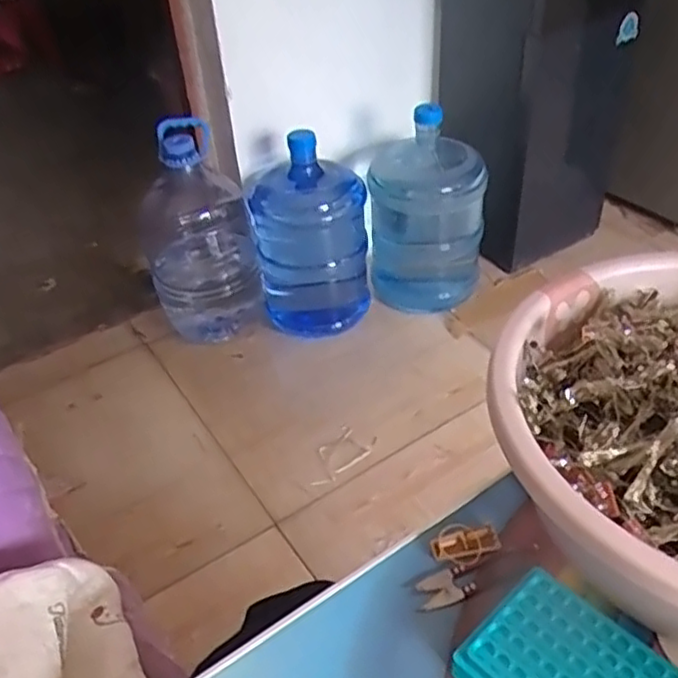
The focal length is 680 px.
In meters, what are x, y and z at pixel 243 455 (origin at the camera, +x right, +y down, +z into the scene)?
(-0.178, 0.217, 1.273)

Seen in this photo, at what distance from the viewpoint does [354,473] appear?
1244 millimetres

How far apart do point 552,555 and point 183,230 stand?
47.93 inches

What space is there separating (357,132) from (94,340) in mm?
888

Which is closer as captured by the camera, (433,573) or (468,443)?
(433,573)

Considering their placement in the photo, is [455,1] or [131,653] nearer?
[131,653]

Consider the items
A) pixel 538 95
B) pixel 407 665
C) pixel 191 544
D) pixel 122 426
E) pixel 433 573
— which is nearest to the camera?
pixel 407 665

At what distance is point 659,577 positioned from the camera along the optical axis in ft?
1.22

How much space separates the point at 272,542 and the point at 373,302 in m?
0.65

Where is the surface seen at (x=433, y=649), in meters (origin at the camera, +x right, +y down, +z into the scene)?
(0.064, 0.212, 0.465)

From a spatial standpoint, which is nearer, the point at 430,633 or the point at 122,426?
the point at 430,633

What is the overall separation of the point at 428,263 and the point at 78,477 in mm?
877

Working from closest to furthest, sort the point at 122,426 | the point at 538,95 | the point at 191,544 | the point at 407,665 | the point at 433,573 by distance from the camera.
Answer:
the point at 407,665, the point at 433,573, the point at 191,544, the point at 122,426, the point at 538,95

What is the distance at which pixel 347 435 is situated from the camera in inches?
51.16

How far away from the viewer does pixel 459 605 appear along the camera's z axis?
487 millimetres

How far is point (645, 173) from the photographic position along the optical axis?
1.70 m

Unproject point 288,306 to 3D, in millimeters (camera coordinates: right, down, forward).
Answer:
(-115, -74, 1558)

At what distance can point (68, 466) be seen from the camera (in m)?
1.30

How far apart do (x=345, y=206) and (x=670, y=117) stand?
84.3 cm

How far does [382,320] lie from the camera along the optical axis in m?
1.55

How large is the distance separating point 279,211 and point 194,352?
0.37 meters

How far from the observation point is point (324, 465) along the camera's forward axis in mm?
1257

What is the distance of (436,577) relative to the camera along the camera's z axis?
1.645ft
